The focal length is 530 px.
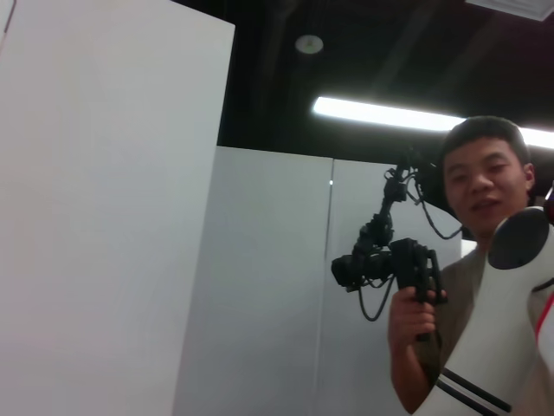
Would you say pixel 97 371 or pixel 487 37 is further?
pixel 487 37

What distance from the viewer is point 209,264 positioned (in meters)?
1.432

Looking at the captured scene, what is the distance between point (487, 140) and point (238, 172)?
0.770 m

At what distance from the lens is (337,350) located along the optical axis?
1344mm

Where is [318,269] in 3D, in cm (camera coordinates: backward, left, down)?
(-143.6, -12.8, 16.2)

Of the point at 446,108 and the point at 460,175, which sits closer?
the point at 460,175

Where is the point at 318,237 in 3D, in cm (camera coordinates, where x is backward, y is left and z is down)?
(-148.0, -13.4, 7.5)

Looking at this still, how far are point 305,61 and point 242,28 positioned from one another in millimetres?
503

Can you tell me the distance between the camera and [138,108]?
3.151 feet

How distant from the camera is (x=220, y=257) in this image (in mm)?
1442

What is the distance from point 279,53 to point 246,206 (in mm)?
2265

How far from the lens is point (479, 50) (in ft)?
11.122

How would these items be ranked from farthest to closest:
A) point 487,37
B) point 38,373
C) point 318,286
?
point 487,37 → point 318,286 → point 38,373

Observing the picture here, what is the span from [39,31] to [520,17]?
2.940 metres

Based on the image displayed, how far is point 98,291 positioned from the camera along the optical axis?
0.840 metres

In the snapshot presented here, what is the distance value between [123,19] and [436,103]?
3.410 m

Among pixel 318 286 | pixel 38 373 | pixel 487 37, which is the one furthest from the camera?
pixel 487 37

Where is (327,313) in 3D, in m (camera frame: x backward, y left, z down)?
(-1.384, -0.148, 0.270)

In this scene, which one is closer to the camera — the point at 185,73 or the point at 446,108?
the point at 185,73

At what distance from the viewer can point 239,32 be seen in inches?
134.41

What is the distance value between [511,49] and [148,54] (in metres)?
2.966

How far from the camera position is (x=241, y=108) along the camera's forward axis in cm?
407.5

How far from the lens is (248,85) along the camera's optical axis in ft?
12.584
